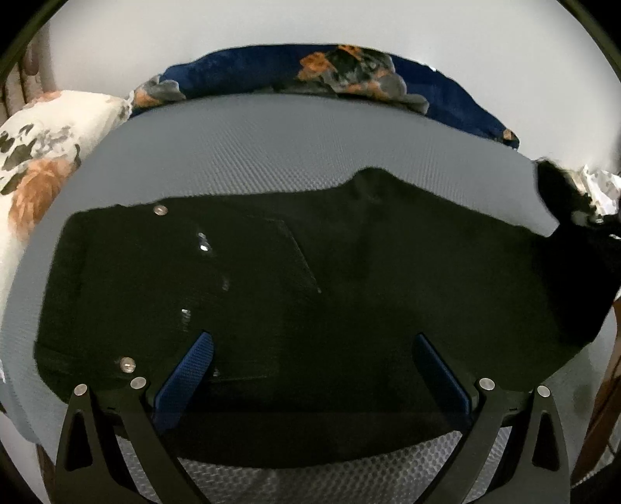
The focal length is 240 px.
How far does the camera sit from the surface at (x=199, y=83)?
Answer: 35.0cm
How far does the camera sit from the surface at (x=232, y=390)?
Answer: 11.8cm
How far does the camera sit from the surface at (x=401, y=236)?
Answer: 19.8cm
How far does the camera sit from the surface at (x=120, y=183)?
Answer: 22.1cm
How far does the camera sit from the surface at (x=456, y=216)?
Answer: 22.1cm
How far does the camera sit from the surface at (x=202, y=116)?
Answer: 32.9cm
